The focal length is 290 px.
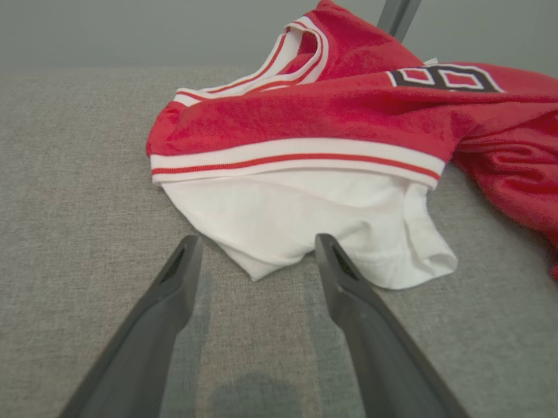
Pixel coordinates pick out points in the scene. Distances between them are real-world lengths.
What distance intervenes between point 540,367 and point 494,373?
0.92 inches

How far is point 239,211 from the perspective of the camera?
0.140 m

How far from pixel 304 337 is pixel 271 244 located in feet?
0.138

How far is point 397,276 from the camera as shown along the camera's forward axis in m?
0.130

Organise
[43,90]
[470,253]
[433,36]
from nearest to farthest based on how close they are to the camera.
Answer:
[470,253] < [43,90] < [433,36]

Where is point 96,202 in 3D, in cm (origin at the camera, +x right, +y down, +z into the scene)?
(-9.4, -0.3, 14.2)

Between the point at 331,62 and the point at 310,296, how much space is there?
18.6 cm

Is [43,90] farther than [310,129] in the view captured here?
Yes

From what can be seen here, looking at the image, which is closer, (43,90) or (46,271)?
(46,271)

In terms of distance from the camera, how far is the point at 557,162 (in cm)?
14.9

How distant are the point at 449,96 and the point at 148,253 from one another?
175 millimetres

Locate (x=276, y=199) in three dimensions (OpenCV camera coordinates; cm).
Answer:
(-0.1, -0.4, 14.3)

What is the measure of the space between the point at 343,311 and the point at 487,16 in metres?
0.699

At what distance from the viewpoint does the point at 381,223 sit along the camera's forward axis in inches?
5.29

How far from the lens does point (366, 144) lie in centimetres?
15.5

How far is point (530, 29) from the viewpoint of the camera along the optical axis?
1.849 ft

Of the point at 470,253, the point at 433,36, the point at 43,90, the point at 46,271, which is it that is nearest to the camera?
the point at 46,271

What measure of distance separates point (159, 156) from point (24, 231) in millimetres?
74

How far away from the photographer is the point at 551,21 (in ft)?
1.813

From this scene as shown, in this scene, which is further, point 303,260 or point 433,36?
point 433,36

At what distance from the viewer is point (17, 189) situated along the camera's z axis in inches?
5.63

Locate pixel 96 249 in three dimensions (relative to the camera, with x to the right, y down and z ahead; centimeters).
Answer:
(-8.5, 1.9, 12.7)

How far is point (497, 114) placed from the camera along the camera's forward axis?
0.156 meters
